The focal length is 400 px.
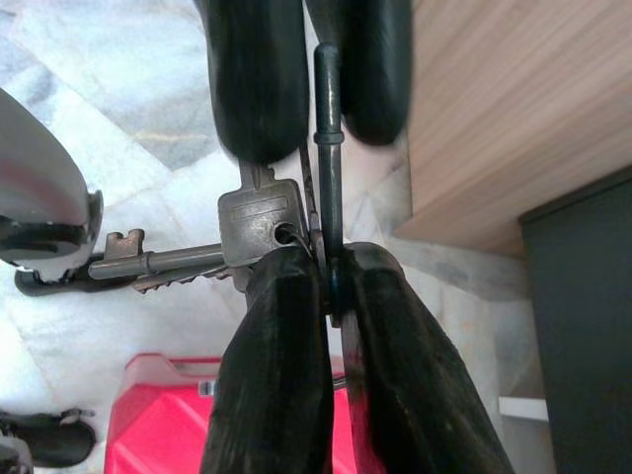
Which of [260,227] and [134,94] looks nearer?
[260,227]

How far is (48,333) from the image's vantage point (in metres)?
0.640

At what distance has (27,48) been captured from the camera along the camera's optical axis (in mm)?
788

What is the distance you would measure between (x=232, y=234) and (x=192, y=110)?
814mm

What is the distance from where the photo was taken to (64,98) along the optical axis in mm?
779

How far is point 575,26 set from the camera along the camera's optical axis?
1.690 ft

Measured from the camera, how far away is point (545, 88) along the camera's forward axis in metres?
0.548

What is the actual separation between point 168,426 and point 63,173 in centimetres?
21.6

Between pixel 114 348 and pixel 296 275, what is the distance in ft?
2.291

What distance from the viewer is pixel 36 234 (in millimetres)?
343

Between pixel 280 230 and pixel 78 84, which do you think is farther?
pixel 78 84

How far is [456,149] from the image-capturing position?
736mm

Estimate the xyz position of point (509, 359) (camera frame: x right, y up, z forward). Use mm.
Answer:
(447, -292, 911)

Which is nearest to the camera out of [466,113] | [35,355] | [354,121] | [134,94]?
[354,121]

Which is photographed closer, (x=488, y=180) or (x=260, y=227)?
(x=260, y=227)

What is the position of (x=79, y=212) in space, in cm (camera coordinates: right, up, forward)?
(-21.5, 1.8, 36.3)

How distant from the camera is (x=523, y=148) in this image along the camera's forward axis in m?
0.578

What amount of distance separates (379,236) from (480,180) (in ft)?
0.956

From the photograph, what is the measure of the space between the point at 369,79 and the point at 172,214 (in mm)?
747

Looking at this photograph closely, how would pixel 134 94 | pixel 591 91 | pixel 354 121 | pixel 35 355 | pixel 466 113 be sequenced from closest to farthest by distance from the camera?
pixel 354 121
pixel 591 91
pixel 35 355
pixel 466 113
pixel 134 94

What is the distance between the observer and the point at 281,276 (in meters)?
0.074

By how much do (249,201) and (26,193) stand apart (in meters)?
0.253

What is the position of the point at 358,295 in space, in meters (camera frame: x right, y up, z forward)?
(0.008, -0.011, 0.073)
